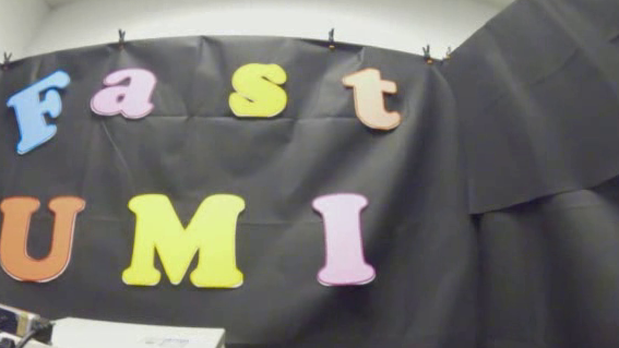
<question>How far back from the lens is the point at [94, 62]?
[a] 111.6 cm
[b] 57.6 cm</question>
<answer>[a] 111.6 cm</answer>
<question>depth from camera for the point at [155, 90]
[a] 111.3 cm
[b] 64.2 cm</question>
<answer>[a] 111.3 cm</answer>
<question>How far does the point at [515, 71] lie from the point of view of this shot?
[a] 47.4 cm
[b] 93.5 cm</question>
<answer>[b] 93.5 cm</answer>
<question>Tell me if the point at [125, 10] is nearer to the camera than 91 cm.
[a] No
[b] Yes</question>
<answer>[a] No</answer>
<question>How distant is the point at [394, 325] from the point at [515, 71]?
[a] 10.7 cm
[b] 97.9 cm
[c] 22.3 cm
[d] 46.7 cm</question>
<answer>[b] 97.9 cm</answer>
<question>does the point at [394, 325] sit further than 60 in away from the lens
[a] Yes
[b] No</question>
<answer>[b] No</answer>
